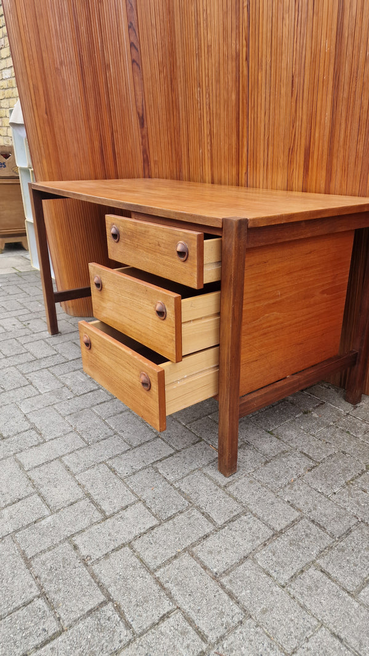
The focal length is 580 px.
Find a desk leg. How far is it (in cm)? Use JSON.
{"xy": [230, 340], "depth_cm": 154.6}
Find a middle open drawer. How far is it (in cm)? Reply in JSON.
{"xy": [157, 309], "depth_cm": 154.2}
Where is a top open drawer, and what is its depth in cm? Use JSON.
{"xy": [165, 250], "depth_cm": 156.0}
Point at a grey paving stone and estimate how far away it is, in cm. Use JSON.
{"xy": [200, 597], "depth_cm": 132.9}
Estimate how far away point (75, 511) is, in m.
1.58
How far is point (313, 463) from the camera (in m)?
1.75
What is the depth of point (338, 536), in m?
1.48
